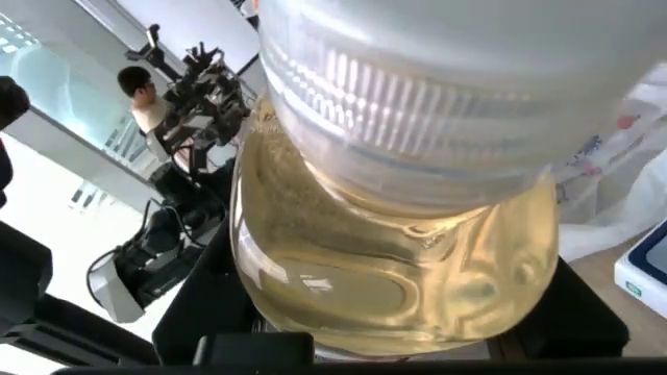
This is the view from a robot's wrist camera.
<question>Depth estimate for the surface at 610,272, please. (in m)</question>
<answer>That's 0.447 metres.</answer>
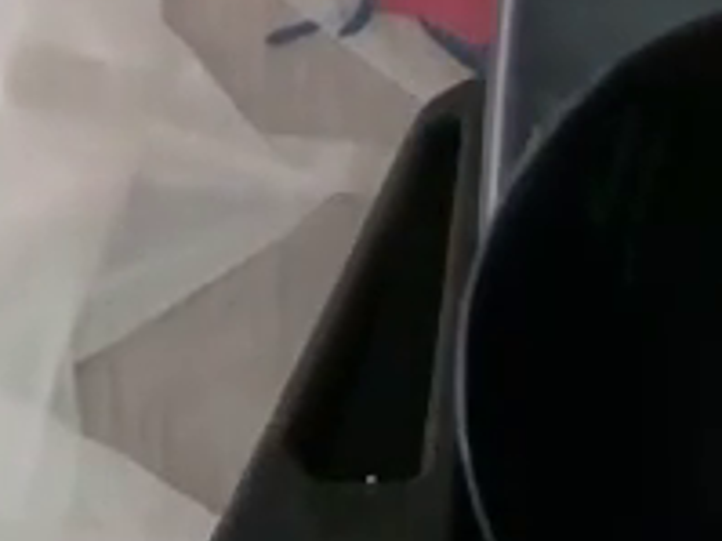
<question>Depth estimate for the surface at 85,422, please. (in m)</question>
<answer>That's 0.207 metres.</answer>
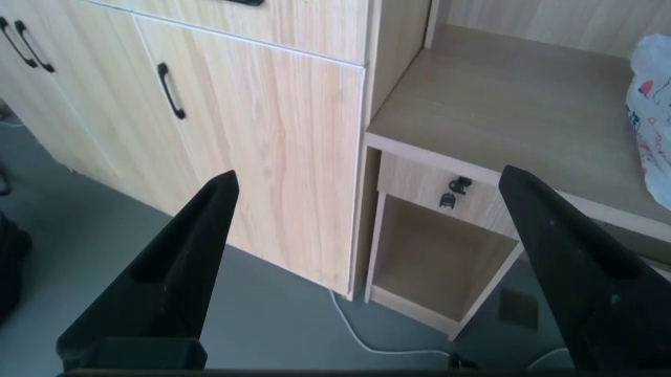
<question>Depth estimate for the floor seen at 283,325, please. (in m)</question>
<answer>That's 1.017 metres.</answer>
